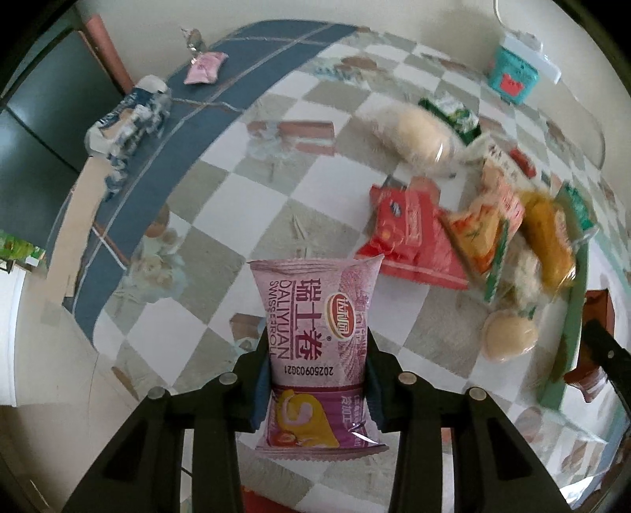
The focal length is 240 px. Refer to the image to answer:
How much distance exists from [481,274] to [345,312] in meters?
0.131

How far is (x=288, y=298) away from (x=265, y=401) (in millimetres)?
43

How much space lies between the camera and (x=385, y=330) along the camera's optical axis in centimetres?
16.1

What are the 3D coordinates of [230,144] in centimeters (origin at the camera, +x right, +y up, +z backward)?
(-8.5, 12.9, -21.3)

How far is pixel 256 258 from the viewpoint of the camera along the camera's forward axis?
180mm

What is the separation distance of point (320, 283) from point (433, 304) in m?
0.110

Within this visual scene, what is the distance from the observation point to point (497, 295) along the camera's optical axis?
0.157m

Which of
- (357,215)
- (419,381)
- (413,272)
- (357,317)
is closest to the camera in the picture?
(419,381)

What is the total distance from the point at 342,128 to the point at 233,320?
0.203 metres

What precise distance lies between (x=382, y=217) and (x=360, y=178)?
0.231 feet

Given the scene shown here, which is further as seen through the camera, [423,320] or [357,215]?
[357,215]

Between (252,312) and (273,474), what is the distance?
0.130 m

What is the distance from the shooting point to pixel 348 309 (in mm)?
96

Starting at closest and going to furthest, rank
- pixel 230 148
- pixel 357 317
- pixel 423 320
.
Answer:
pixel 357 317
pixel 423 320
pixel 230 148

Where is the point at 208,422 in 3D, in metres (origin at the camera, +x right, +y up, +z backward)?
(-0.031, -0.045, -0.056)

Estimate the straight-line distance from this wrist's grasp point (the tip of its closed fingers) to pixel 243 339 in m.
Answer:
0.063

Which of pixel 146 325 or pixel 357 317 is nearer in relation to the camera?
pixel 357 317

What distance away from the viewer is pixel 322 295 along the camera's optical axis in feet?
0.317

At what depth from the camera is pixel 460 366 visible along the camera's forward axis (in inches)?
5.90

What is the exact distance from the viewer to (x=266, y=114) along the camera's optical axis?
0.729 ft

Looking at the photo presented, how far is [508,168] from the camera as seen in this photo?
6.78 inches

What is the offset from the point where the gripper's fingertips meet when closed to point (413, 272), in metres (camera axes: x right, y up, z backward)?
(0.058, 0.034, -0.002)

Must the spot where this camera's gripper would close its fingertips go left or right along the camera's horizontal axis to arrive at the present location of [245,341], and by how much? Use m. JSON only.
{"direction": "left", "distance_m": 0.050}

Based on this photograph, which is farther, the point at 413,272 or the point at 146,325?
the point at 146,325

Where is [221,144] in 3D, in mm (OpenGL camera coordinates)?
(-96, 132, -214)

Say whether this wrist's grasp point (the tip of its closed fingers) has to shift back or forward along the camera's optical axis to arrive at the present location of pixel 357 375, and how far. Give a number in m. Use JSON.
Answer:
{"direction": "back", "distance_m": 0.041}

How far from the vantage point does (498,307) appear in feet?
0.521
